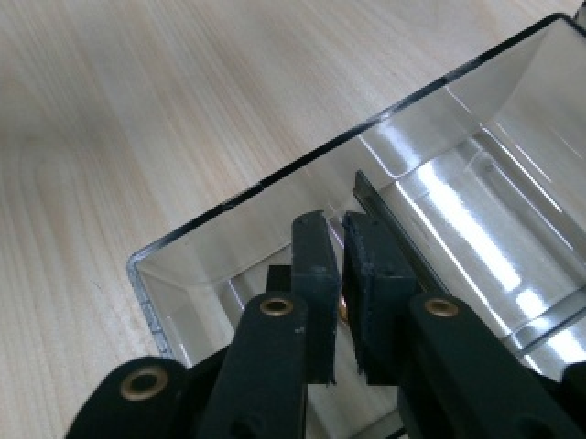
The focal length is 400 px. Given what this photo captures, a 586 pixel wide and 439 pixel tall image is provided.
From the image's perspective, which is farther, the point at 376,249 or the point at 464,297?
the point at 464,297

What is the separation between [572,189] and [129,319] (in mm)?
149

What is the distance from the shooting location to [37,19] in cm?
18.7

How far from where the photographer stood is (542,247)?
0.120m

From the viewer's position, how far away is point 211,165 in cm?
14.8

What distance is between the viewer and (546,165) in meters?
0.129

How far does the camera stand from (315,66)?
15.7cm

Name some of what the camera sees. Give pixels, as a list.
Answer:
- thin divider [370,196]
- clear box [217,213]

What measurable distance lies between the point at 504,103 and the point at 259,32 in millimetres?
100

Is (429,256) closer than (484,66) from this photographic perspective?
No

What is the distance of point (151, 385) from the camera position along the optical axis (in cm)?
5.4

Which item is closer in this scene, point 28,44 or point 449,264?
point 449,264

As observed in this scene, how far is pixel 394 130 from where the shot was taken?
0.329ft

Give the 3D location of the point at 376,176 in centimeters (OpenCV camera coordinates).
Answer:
(2.6, -1.3, 12.2)

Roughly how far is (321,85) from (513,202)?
81 mm

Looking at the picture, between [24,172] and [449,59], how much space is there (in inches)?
6.74

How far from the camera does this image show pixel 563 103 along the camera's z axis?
111mm

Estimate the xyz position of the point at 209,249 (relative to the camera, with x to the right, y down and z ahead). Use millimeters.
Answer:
(-22, 8, 105)
